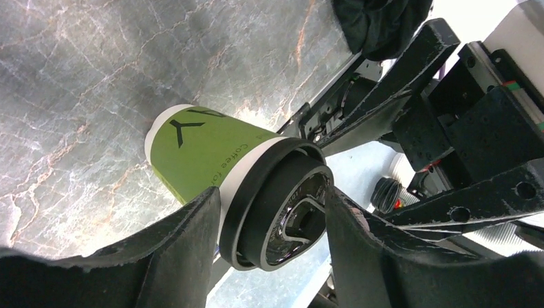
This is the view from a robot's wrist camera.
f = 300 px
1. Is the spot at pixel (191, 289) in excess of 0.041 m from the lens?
yep
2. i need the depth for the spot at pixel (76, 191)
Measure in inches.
7.7 in
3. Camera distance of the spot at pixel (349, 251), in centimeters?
9.5 cm
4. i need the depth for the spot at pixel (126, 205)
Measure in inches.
9.0 in
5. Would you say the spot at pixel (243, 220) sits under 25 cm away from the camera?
yep
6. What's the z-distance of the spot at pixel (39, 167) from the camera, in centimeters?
17.4 cm
